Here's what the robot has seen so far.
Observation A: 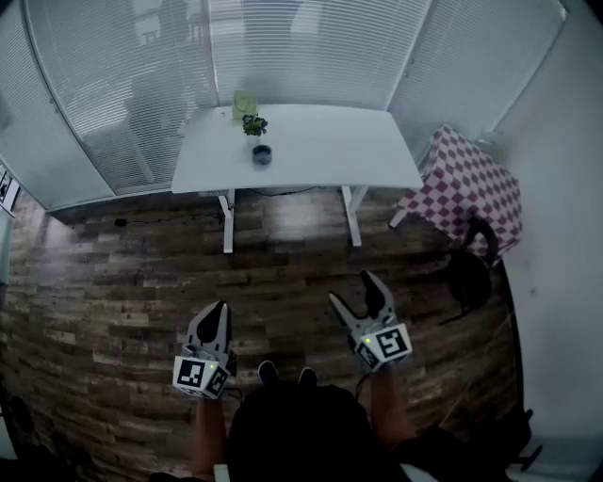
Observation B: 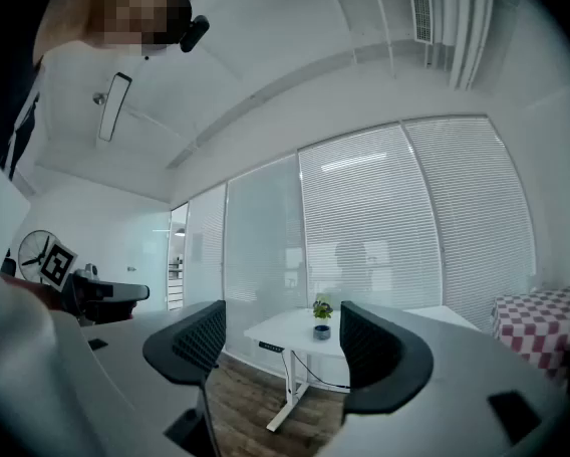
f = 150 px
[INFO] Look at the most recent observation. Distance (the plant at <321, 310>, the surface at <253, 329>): 40 centimeters
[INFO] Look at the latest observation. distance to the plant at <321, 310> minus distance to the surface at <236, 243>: -87 centimeters
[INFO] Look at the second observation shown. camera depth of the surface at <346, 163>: 119 centimeters
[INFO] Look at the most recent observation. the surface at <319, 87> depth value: 140 centimeters
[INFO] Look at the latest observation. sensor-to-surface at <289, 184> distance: 143 centimeters
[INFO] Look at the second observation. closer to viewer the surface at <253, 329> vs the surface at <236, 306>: The surface at <253, 329>
